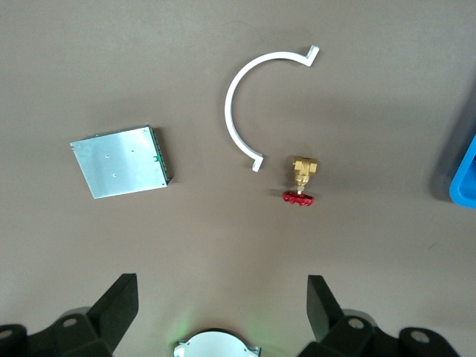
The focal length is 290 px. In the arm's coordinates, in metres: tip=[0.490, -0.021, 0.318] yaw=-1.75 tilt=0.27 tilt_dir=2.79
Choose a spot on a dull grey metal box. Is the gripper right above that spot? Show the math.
Dull grey metal box: at (120, 161)
Where the gripper would land: (243, 150)
Offset right in the image ≈ -0.189 m
Offset up in the image ≈ -0.007 m
Image right, in the arm's axes = (cos(yaw), sin(yaw)) = (cos(-1.75), sin(-1.75)) = (-0.178, -0.984)
Image up, in the arm's axes = (-sin(yaw), cos(yaw)) = (0.984, -0.178)
Move = offset right × image right + offset up × image up = -0.189 × (-0.178, -0.984) + (-0.007) × (0.984, -0.178) = (0.027, 0.187) m
New position = tip + move = (0.490, -0.021) + (0.027, 0.187) = (0.517, 0.166) m
Distance to move = √(0.027² + 0.187²) = 0.189 m
Lined up (within 0.02 m)? 0.189 ≥ 0.02, so no
